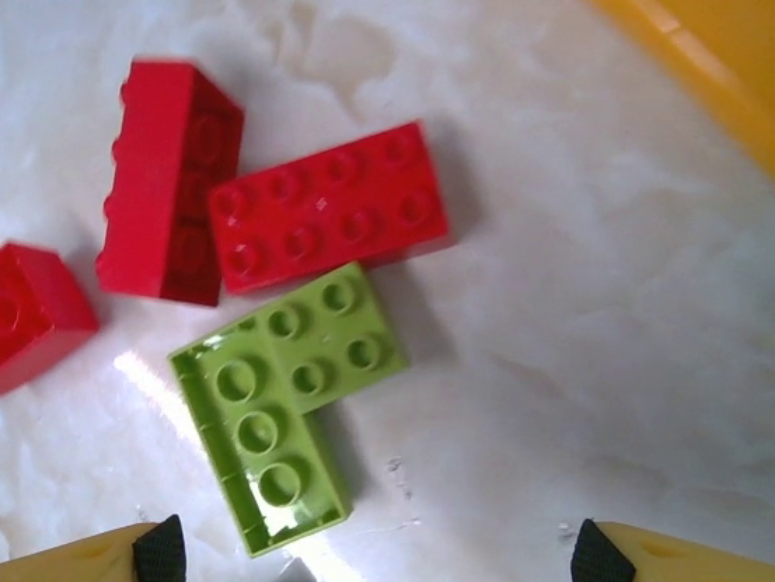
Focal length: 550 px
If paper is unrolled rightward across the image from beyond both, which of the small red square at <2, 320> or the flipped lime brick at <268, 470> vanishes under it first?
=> the small red square
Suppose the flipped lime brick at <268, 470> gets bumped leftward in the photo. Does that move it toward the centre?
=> no
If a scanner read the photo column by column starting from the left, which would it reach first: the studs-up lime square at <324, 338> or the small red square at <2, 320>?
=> the small red square
